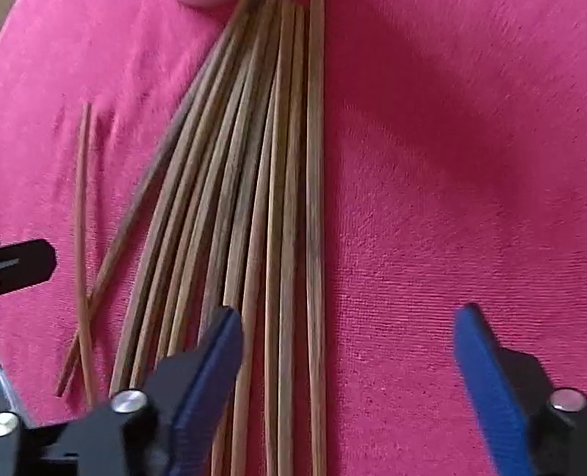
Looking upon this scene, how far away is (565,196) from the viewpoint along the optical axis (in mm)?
156

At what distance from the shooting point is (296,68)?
7.80 inches

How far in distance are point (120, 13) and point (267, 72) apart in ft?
0.425

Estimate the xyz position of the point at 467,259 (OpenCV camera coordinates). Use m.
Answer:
(0.067, 0.009, 0.166)

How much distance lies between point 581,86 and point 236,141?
156 millimetres

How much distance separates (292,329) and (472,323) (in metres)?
0.086

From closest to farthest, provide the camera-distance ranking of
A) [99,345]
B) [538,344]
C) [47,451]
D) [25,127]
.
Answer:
1. [47,451]
2. [538,344]
3. [99,345]
4. [25,127]

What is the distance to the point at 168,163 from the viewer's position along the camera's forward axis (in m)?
0.214

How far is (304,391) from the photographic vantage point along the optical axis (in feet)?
0.582

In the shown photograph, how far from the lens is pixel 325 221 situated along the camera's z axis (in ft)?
0.613

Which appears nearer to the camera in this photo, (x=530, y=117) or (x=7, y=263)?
(x=530, y=117)

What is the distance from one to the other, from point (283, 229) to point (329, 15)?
108mm

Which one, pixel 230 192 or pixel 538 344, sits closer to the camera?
pixel 538 344

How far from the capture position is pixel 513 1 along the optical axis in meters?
0.172

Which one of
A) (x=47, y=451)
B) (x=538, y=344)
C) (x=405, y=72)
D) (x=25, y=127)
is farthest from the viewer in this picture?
(x=25, y=127)

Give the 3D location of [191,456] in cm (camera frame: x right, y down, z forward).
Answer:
(-2.1, 4.3, 8.0)

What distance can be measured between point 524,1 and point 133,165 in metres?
0.211

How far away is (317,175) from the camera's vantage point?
0.614ft

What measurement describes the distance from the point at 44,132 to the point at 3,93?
80mm

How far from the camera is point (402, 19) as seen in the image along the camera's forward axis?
0.619 ft

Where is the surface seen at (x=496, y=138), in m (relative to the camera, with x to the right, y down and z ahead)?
(0.082, -0.040, 0.168)

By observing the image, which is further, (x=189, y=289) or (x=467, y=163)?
(x=189, y=289)

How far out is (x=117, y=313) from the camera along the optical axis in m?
0.211
